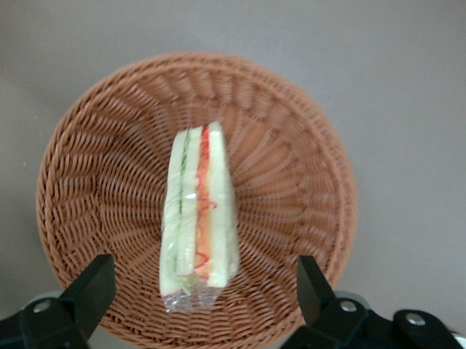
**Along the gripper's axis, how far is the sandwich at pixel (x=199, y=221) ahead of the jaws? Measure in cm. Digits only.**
7.0

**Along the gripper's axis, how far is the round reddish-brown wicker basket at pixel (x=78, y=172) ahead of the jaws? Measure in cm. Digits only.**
14.5

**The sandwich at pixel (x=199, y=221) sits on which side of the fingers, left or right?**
left

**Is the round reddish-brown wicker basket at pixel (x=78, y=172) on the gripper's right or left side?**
left

